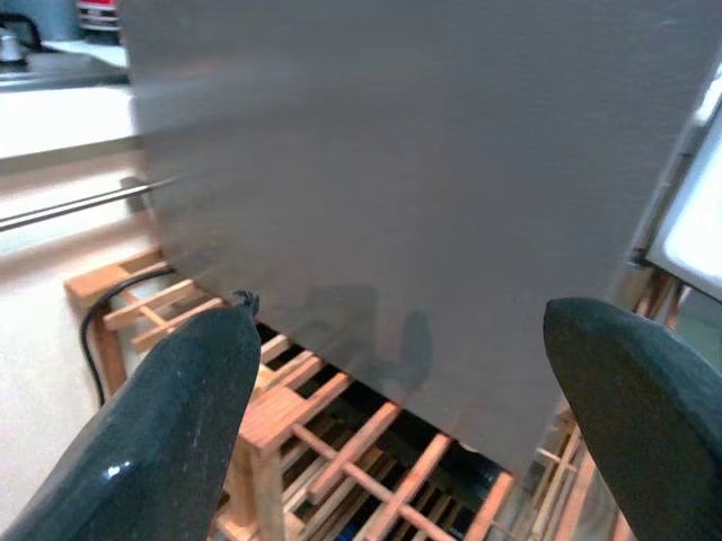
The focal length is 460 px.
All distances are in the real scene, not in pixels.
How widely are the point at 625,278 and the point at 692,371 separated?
176 mm

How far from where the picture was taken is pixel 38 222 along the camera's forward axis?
1.348ft

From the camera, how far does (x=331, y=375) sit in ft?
1.338

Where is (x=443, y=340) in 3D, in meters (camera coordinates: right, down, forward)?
(0.051, 0.046, 0.305)

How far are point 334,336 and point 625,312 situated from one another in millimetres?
301

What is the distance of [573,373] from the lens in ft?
0.296

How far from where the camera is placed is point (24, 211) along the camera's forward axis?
1.311ft

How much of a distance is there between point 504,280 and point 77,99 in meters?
0.394

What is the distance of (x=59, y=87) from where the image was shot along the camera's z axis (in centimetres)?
41.6

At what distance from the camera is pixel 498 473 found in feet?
1.092

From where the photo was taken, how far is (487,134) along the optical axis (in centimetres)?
23.1

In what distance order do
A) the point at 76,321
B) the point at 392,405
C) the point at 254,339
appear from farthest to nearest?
1. the point at 76,321
2. the point at 392,405
3. the point at 254,339

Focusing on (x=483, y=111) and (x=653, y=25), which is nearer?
(x=653, y=25)

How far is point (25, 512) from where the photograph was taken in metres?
0.052

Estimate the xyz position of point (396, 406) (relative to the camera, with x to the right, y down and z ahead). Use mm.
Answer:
(23, 104, 357)

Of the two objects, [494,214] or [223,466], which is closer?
[223,466]

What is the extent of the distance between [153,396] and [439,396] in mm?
287

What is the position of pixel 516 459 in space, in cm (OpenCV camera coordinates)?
(10.2, 12.8, 31.4)

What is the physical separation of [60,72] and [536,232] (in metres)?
0.447

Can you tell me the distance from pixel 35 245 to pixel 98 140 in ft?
0.366

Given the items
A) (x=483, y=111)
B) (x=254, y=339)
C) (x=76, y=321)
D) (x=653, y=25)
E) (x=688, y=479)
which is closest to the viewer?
(x=688, y=479)

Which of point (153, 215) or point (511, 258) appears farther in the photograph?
point (153, 215)

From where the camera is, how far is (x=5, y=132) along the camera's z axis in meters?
0.359
